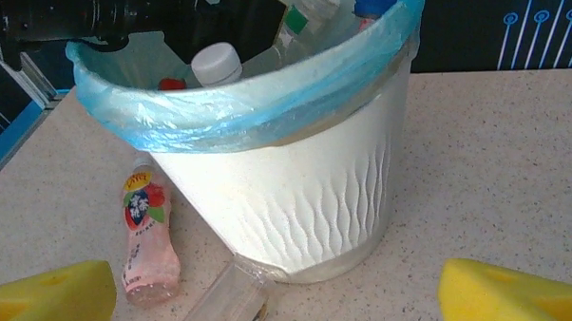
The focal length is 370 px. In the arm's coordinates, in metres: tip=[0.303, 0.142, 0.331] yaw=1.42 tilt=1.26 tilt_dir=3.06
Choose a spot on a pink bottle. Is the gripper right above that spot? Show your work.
Pink bottle: pixel (144, 236)
Spot straight below the gripper: below the picture
Error right in the picture ≈ -0.212 m
Error up in the picture ≈ 0.190 m
Picture right, in the arm's axes = (cos(yaw), sin(yaw)) = (cos(1.42), sin(1.42)) = (0.150, 0.989)
Picture up, in the arm's axes = (-sin(yaw), cos(yaw)) = (-0.989, 0.150)
Move = error right × picture right + error up × picture up = -0.212 × (0.150, 0.989) + 0.190 × (-0.989, 0.150) = (-0.220, -0.181) m
Target = tip + move = (0.303, 0.142) + (-0.220, -0.181) = (0.083, -0.039) m
Length of the move = √((-0.220)² + (-0.181)²) = 0.285 m
Lined up (within 0.02 m)? 0.285 ≥ 0.02, so no
